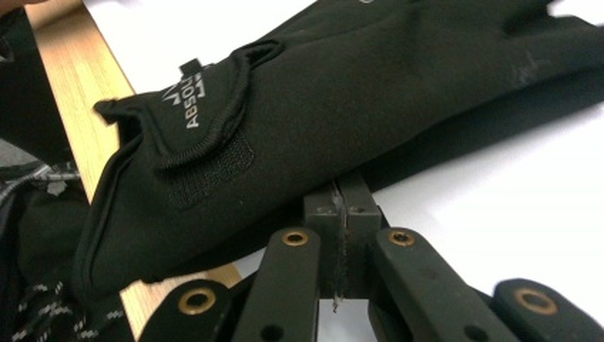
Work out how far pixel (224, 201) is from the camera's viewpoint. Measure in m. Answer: Approx. 0.088 meters
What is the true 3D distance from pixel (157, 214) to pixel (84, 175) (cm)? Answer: Approx. 12.1 centimeters
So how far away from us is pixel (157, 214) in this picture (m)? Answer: Approx. 0.093 meters
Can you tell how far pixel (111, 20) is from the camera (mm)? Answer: Approx. 220 millimeters
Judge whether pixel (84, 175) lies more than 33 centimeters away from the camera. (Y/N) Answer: N
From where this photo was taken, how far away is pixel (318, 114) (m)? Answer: Approx. 0.091 meters
